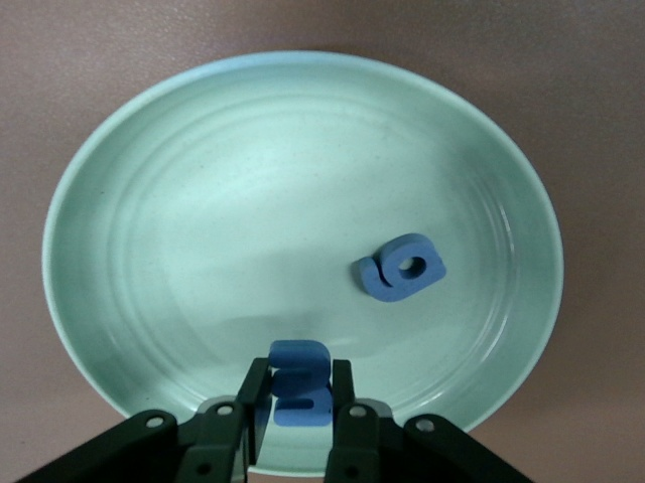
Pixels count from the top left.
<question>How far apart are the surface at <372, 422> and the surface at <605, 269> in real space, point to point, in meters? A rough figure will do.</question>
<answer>0.14 meters</answer>
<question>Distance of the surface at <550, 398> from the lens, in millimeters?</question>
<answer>216 millimeters</answer>
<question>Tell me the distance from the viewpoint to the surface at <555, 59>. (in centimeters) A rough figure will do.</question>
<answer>14 centimeters</answer>
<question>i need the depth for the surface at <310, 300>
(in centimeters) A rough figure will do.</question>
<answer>18 centimeters</answer>
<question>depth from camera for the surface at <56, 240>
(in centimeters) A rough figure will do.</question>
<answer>14 centimeters</answer>
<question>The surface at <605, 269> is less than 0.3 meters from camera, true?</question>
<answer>yes</answer>
